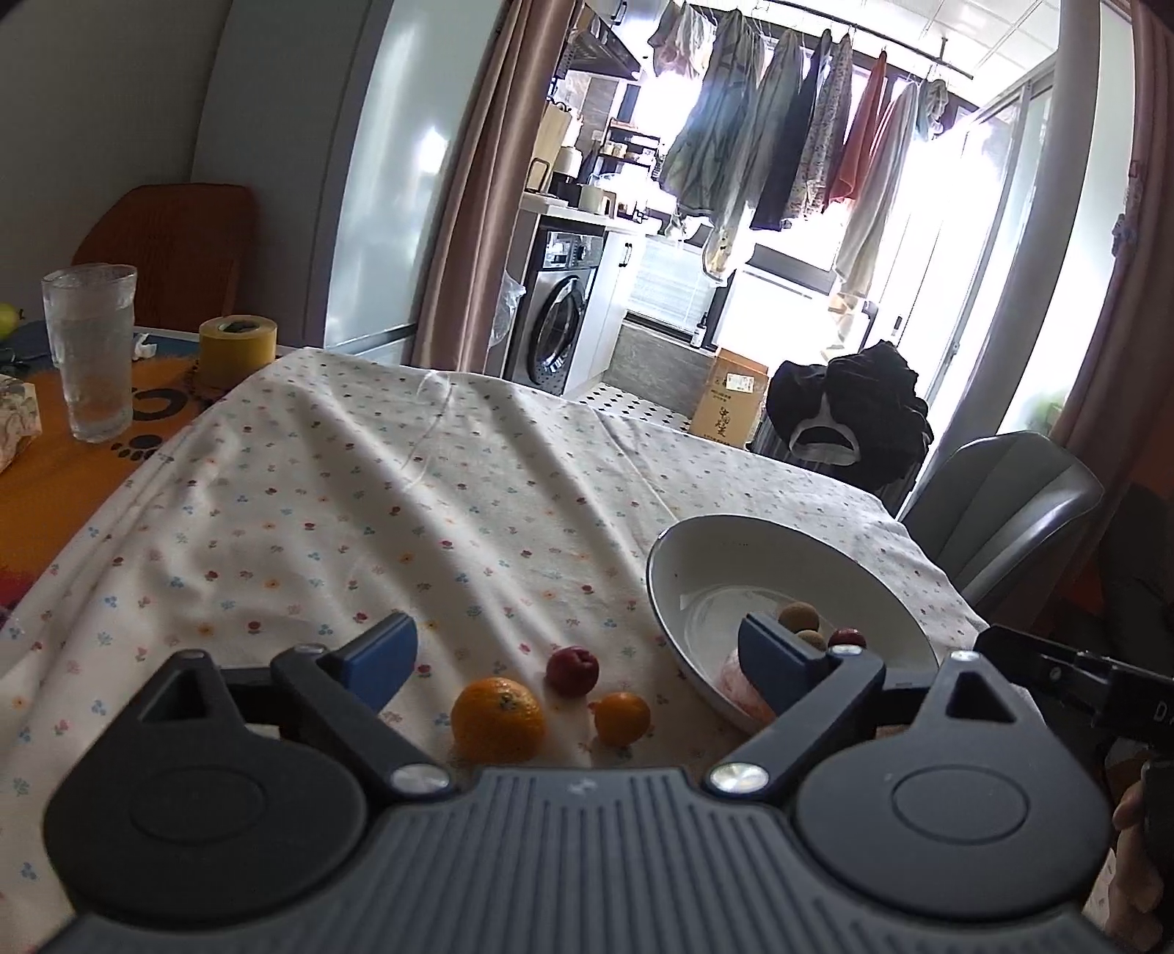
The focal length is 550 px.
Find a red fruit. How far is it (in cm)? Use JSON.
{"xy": [572, 671], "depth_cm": 24.8}
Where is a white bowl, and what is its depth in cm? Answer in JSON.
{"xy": [715, 568], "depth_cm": 35.5}
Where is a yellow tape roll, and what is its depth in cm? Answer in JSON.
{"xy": [238, 346], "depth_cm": 40.8}
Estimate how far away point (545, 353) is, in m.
1.99
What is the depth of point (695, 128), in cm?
178.1
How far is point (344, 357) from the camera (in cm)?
53.5
